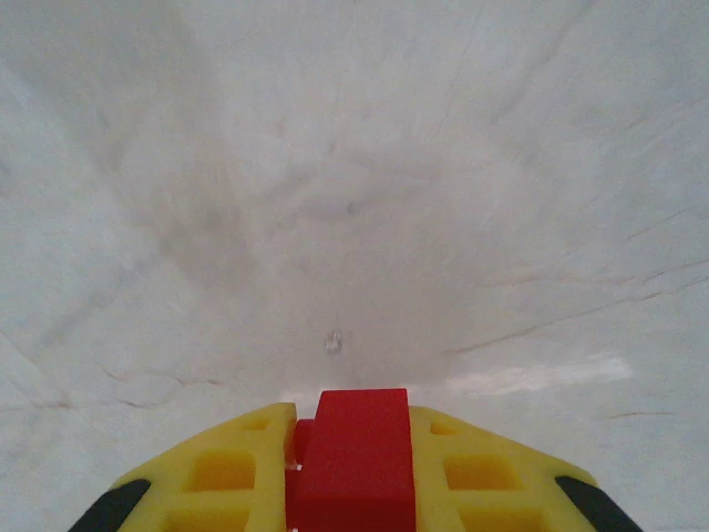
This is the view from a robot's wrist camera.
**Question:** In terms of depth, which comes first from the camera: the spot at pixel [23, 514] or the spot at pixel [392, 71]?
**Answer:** The spot at pixel [392, 71].

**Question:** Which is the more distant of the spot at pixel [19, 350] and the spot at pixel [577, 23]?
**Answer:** The spot at pixel [19, 350].

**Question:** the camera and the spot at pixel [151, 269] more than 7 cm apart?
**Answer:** Yes.

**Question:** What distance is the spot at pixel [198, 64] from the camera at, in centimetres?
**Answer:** 11.5 cm.

